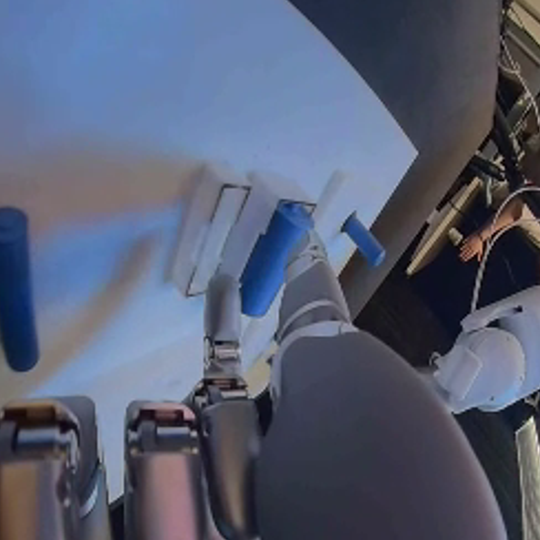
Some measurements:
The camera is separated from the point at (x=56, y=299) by 4 inches.
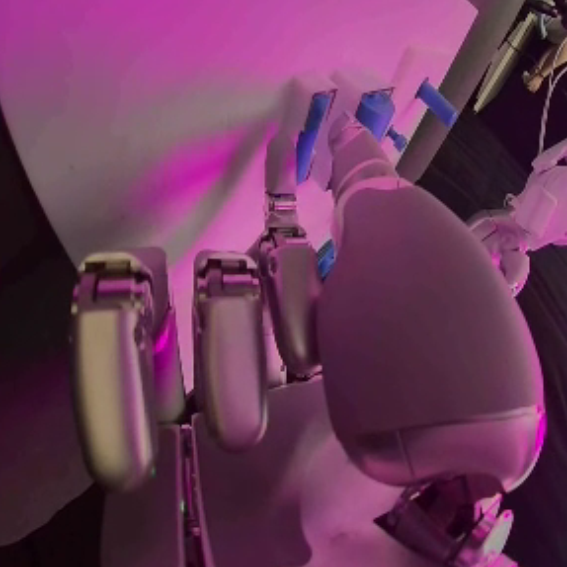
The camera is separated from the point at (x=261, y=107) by 4 inches.
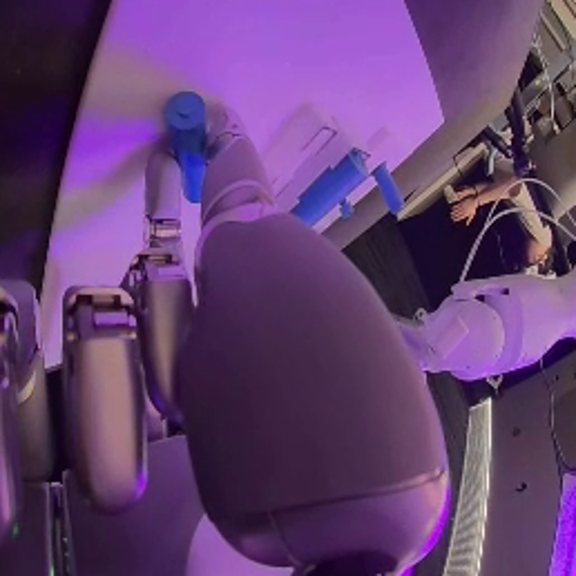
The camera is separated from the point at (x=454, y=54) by 8 inches.
